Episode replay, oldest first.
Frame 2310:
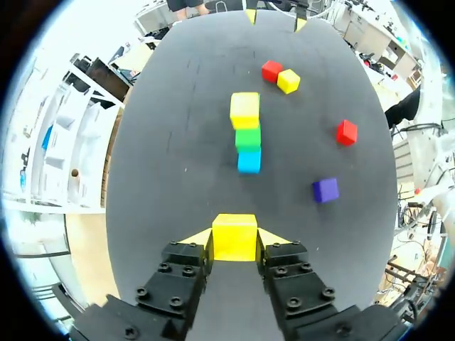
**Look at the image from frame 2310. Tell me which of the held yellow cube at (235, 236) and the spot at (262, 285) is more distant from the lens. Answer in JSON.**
{"value": "spot at (262, 285)"}

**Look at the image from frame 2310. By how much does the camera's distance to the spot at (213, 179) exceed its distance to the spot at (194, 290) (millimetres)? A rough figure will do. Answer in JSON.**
{"value_mm": 185}

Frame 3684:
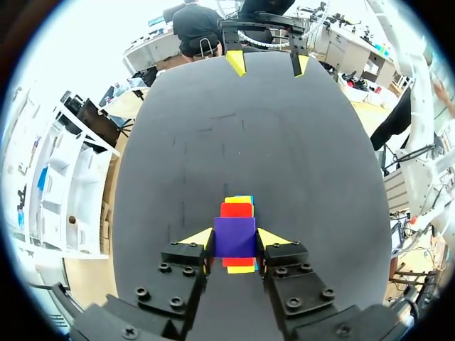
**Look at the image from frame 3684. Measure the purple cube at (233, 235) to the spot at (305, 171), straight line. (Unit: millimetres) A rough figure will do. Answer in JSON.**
{"value_mm": 222}

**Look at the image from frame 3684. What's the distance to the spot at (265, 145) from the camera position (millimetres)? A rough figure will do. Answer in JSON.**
{"value_mm": 295}

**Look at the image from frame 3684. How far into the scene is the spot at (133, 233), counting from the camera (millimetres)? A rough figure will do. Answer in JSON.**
{"value_mm": 259}

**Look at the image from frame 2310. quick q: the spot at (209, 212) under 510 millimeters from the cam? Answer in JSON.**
{"value": true}

